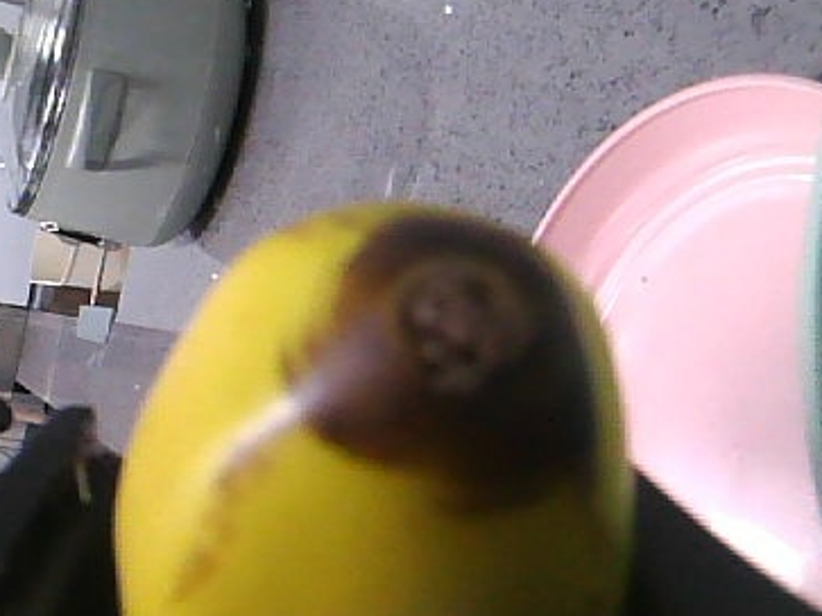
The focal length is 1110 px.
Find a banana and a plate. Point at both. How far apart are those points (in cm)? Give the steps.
Banana: at (372, 526), depth ≈ 6.0 cm
Plate: at (680, 220), depth ≈ 33.7 cm
Offset in the image plane ≈ 11.4 cm
Depth offset = 33.7 - 6.0 = 27.7 cm
Straight-line distance = √(offset in the image plane² + depth offset²) = √(11.4² + 27.7²) = 30.0 cm
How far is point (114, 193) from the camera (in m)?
0.842
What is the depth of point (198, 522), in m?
0.065
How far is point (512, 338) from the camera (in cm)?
6.2
